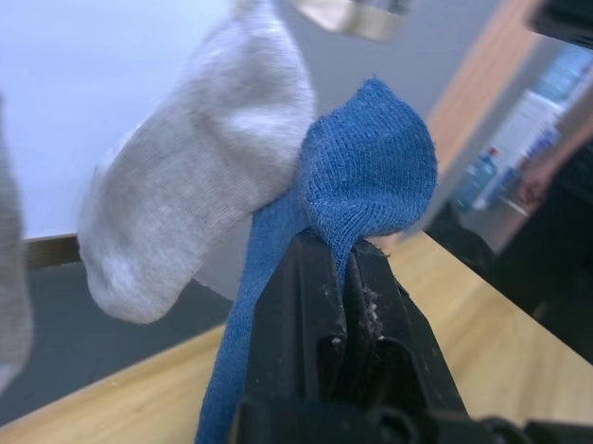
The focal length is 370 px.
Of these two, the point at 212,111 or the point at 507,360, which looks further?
the point at 507,360

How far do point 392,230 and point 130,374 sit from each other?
0.214 m

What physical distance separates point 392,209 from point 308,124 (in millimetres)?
39

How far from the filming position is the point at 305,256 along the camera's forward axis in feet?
0.243

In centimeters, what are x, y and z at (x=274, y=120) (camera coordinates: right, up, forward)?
(-0.6, 3.0, 11.2)

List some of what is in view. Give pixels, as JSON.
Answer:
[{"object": "hanging grey sock", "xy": [201, 155]}]

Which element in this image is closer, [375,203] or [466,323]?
[375,203]

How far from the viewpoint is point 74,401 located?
0.215 meters

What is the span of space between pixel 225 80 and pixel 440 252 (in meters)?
0.453

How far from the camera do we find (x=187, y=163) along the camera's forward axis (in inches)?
4.67

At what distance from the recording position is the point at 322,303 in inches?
2.56

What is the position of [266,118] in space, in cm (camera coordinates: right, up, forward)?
(-0.9, 3.1, 11.1)

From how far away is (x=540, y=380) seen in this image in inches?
12.99

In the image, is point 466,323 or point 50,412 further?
point 466,323

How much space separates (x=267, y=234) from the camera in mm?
112

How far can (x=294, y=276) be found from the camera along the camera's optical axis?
70mm

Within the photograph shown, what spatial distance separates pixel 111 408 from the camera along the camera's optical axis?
0.709ft

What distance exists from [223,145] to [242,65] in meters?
0.024
